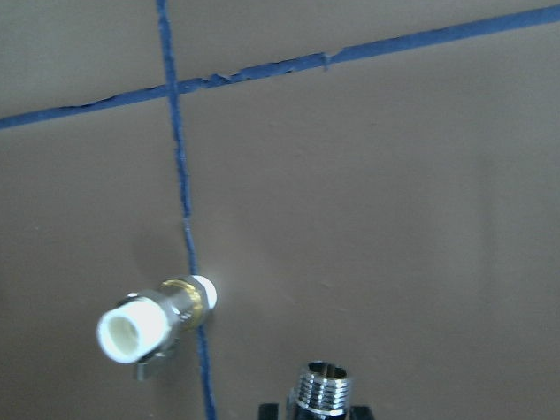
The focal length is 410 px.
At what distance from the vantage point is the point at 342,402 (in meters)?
0.140

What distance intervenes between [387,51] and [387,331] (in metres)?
0.198

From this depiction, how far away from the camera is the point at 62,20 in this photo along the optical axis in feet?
1.180

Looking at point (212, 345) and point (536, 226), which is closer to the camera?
point (536, 226)

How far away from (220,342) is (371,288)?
5.10 inches

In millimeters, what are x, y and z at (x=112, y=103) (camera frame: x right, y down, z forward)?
(-143, -92, 349)

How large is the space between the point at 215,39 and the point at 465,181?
21.5 cm

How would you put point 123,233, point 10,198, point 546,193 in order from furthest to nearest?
point 10,198, point 123,233, point 546,193

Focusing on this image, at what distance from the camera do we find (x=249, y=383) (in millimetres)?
326

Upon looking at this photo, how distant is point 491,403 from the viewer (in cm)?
27.8

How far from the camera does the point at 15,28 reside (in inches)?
14.74

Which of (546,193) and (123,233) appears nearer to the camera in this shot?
(546,193)

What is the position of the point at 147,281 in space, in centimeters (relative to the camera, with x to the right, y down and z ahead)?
(-11.3, 6.1, 34.8)

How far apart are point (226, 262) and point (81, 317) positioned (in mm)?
152

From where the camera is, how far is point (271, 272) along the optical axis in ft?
1.041

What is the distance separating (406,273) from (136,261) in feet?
0.723

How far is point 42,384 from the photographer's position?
1.259 ft

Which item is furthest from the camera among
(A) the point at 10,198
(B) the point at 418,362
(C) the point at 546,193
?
(A) the point at 10,198

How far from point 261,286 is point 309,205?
0.244ft

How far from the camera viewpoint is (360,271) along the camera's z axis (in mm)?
298

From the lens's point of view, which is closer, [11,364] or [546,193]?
[546,193]

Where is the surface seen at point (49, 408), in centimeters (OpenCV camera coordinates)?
(-21.6, 18.7, 38.3)

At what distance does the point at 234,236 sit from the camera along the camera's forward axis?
324 mm
